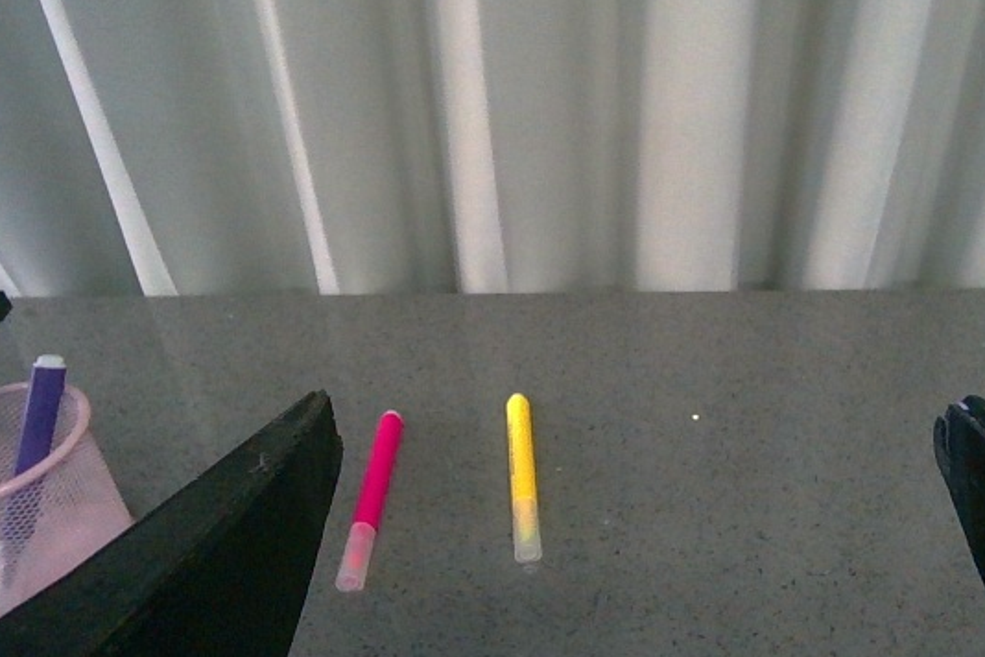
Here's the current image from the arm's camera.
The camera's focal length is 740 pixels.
Looking down the gripper's axis, the fingertips are behind the pink pen located at (367,515) by 22 centimetres.
Relative to the end effector, the yellow marker located at (522,478) falls on the left.
Projected onto the approach axis, the distance from the fingertips to the yellow marker located at (522,478) comes to 25 centimetres.
Getting the TCP in line with the pink pen located at (367,515) takes 13 centimetres left and 28 centimetres down.
